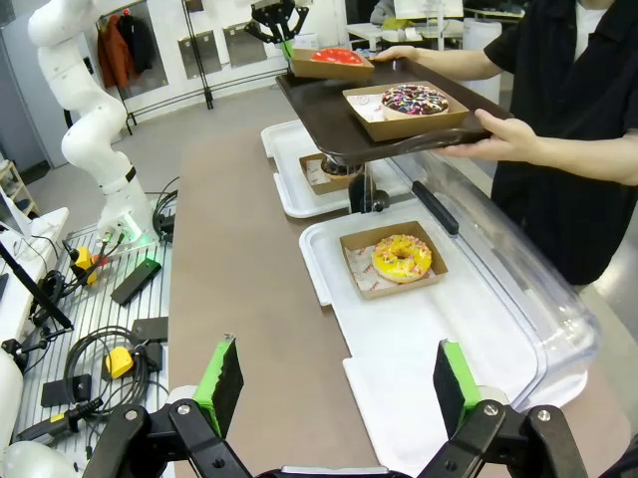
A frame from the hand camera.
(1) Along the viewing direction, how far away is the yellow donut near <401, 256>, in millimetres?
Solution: roughly 571 millimetres
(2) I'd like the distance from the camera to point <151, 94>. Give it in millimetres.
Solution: roughly 3603 millimetres
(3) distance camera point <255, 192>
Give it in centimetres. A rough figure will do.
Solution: roughly 81 centimetres
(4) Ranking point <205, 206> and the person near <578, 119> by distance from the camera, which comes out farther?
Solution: point <205, 206>
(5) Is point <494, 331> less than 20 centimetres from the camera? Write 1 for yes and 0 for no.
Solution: 0
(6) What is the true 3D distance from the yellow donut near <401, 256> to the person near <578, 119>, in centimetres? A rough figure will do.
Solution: roughly 38 centimetres
